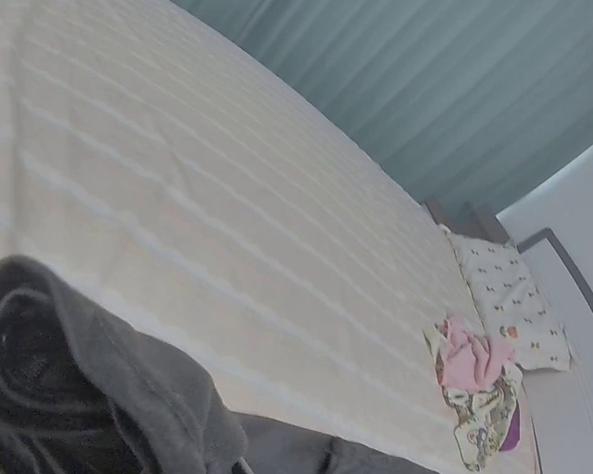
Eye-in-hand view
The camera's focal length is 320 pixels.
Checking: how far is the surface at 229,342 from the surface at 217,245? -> About 10.9cm
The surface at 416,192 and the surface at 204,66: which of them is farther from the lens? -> The surface at 416,192
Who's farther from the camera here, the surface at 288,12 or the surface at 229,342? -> The surface at 288,12
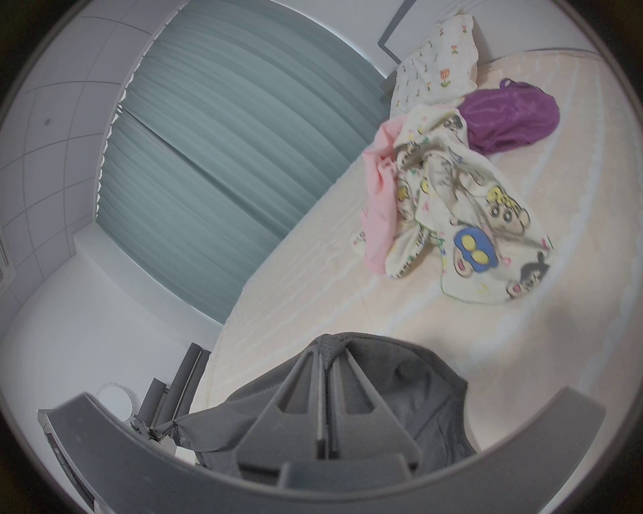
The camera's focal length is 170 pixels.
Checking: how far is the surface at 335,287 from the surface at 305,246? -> About 35.7cm
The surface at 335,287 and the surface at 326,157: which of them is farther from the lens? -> The surface at 326,157
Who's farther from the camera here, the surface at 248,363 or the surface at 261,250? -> The surface at 261,250
